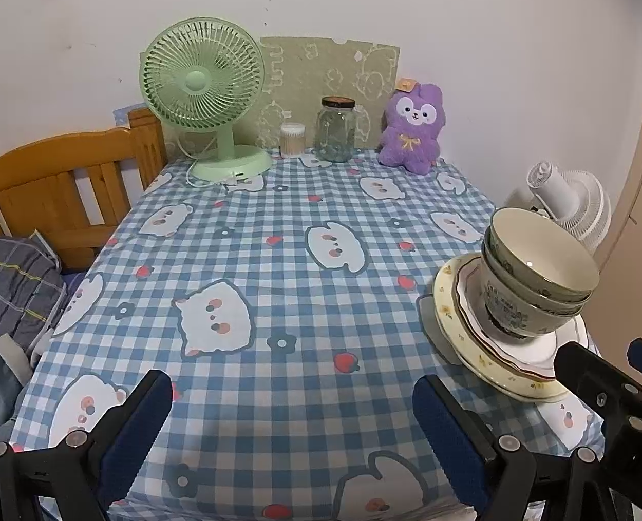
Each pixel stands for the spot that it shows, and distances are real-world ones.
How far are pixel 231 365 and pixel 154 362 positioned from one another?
7.9cm

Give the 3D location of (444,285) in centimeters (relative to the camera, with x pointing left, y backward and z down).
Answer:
(-13.1, -31.8, 2.5)

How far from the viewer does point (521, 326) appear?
241mm

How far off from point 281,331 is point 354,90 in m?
0.602

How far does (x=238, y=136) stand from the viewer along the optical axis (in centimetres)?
70.2

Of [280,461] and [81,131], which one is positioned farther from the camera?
[81,131]

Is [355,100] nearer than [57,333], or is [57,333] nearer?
[57,333]

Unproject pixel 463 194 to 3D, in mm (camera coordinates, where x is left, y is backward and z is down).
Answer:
(-296, -600, -140)

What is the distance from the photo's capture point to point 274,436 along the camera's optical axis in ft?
0.730

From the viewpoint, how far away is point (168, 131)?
2.180ft

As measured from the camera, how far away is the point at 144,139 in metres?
0.623

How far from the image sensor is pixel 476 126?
72.9 centimetres

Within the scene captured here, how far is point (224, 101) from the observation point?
454mm

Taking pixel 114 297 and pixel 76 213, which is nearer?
pixel 114 297

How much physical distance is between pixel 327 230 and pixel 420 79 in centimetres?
50.1

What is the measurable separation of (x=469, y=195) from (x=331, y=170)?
29.3 cm

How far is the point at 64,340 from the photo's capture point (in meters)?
0.262

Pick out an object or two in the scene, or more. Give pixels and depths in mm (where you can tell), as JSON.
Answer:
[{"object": "purple plush", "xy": [413, 130], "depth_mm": 625}, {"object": "green fan", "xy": [204, 91], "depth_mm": 430}, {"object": "blue checked tablecloth", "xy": [266, 287], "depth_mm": 356}, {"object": "small cotton-swab tub", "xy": [291, 139], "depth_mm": 651}, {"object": "glass jar", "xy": [335, 130]}]
